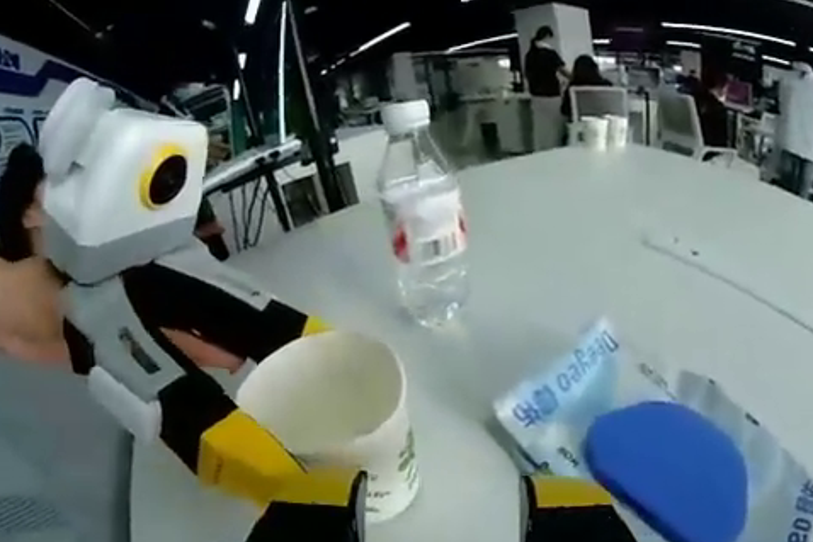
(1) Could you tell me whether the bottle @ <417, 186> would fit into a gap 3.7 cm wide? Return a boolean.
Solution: false
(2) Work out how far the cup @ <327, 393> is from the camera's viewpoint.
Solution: 15.2 cm, roughly.
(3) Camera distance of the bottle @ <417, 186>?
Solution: Around 23.0 cm.
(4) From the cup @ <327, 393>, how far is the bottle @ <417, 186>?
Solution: I get 14.9 cm.
